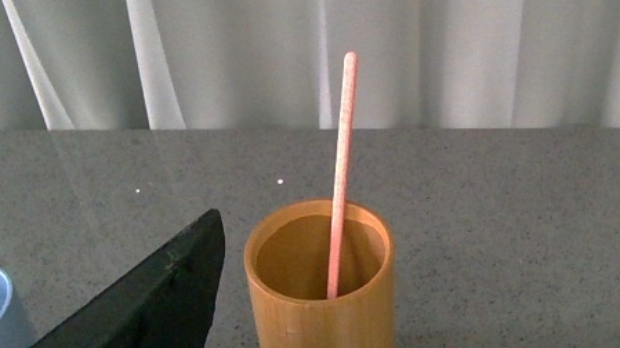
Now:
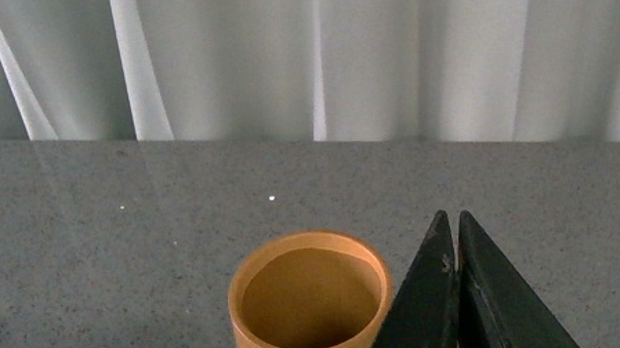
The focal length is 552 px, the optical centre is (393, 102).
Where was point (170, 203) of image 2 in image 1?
[183, 187]
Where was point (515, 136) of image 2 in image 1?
[514, 123]
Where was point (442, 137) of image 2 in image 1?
[443, 124]
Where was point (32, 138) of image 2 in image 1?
[50, 128]
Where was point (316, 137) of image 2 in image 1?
[322, 125]
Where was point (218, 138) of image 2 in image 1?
[228, 127]
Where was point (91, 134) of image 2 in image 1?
[107, 124]
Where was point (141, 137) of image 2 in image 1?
[154, 126]
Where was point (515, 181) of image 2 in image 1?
[514, 165]
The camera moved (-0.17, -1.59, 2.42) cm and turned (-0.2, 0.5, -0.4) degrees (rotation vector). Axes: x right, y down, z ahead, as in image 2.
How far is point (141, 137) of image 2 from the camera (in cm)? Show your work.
In image 1: (154, 126)
Lens distortion: small
With the camera's turn undone = (154, 126) rotated by (0.2, -0.5, 0.4) degrees = (148, 122)
Disparity in y = 122 - 137 = -15 px
Pixels from centre = 122 - 102 = 20 px
Depth = (focal length × move down - pixels from centre × move ahead) / disparity = (552 × (-1.59) - 20 × 2.42) / (-15) = (-877.68 - 48.4) / (-15) = -926.08 / (-15) = 61.7 cm
